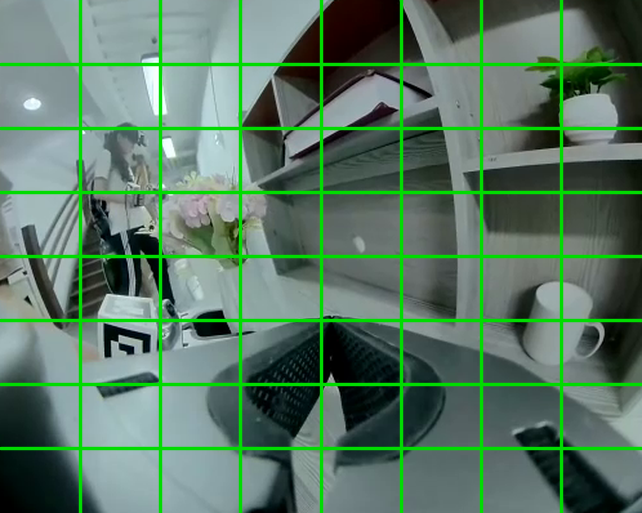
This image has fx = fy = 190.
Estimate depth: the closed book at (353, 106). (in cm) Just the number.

17.9

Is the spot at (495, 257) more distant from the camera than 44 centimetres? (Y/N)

N

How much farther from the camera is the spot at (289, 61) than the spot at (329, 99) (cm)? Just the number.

6.8

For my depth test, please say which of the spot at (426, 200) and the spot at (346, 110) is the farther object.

spot at (426, 200)

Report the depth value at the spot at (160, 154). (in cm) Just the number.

275.8

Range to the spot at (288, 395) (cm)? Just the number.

8.1

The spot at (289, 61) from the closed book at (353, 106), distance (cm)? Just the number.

25.0

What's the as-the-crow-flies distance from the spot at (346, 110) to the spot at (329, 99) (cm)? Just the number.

3.4

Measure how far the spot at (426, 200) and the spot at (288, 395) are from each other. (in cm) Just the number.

33.9

